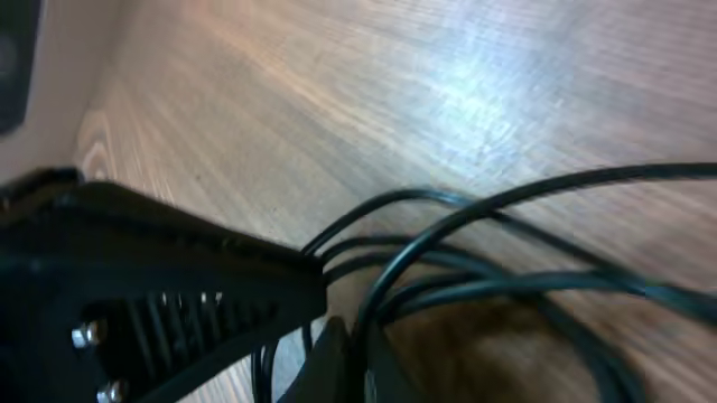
the spot at column 635, row 22 z distance from camera	10.0 cm.
camera-nearest of the spot at column 345, row 208 and the spot at column 173, row 320	The spot at column 173, row 320.
depth reading for the spot at column 325, row 160	17.4 cm.
sensor-to-spot at column 527, row 215 distance	11.0 cm.
distance between the spot at column 161, row 38 and the spot at column 345, row 208	34.3 cm.
the spot at column 666, row 305 depth (from camera)	8.6 cm.
